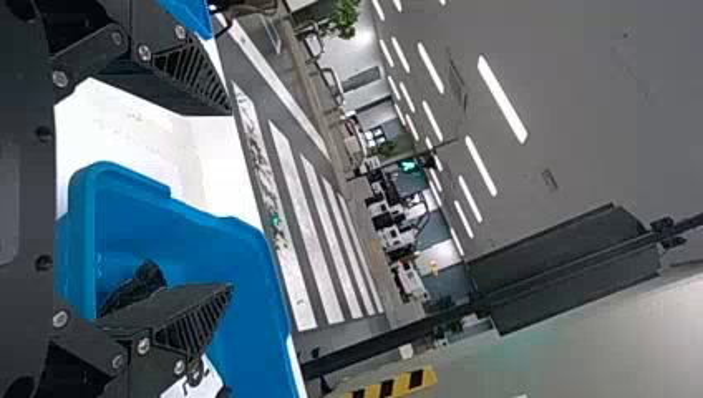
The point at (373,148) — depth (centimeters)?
860 cm
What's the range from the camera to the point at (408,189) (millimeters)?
9203 mm
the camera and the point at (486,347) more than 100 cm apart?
yes
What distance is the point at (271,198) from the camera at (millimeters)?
3001 mm
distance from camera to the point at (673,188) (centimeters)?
242 cm
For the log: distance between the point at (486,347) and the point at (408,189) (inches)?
283 in
